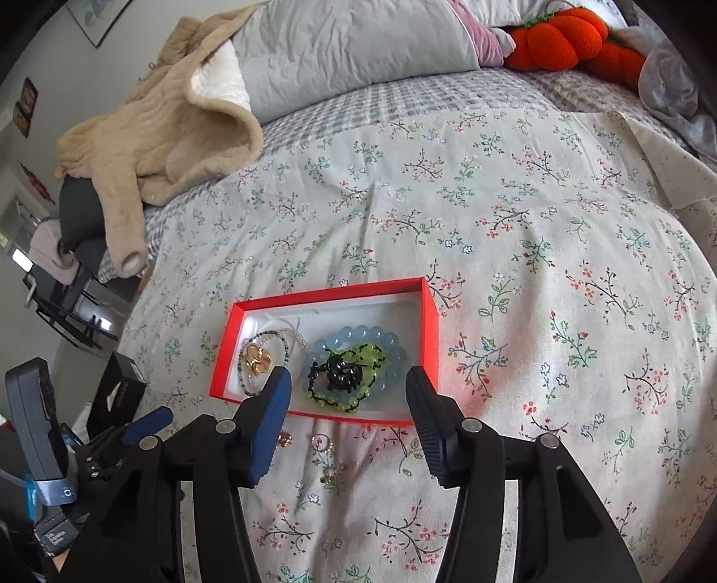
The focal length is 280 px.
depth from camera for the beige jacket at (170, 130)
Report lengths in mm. I'd say 666 mm.
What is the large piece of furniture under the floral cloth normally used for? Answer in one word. Sleeping
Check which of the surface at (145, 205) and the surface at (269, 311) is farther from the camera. I'd go with the surface at (145, 205).
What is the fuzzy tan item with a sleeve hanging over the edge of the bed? A jacket
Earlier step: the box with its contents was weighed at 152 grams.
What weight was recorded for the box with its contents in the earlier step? 152 grams
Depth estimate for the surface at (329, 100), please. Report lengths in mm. About 564 mm.
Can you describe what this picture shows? Two black gripper jaws point toward an open red-edged box of beaded jewelry lying on a floral cloth on a bed, with a tan jacket and bedding behind it.
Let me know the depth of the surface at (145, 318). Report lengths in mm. Somewhere near 432 mm.
